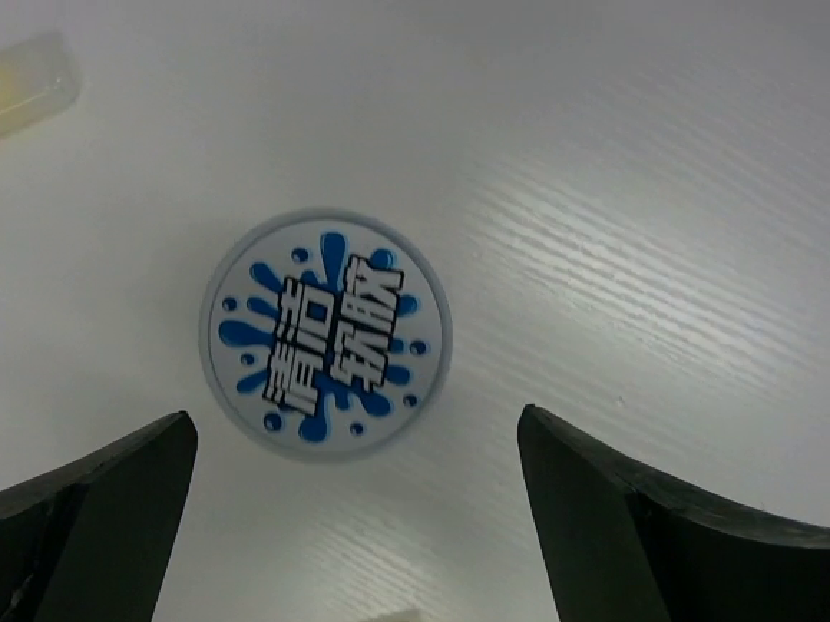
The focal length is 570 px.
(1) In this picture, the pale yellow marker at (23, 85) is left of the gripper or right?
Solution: left
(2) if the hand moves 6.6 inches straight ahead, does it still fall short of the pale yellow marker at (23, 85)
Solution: Nope
